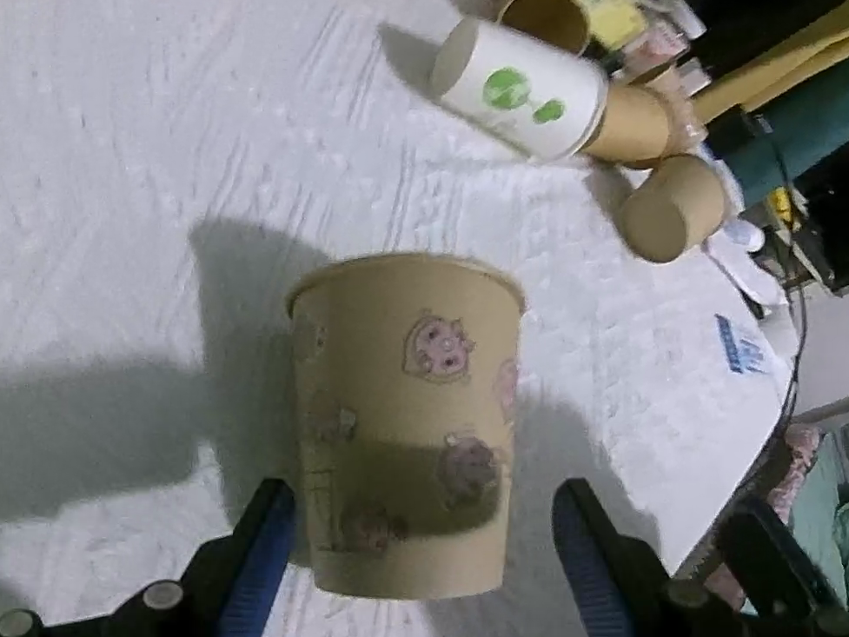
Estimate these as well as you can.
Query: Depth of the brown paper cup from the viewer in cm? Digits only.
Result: 12.2
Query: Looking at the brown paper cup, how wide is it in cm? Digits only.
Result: 5.6
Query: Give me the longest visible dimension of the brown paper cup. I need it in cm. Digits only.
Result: 8.3
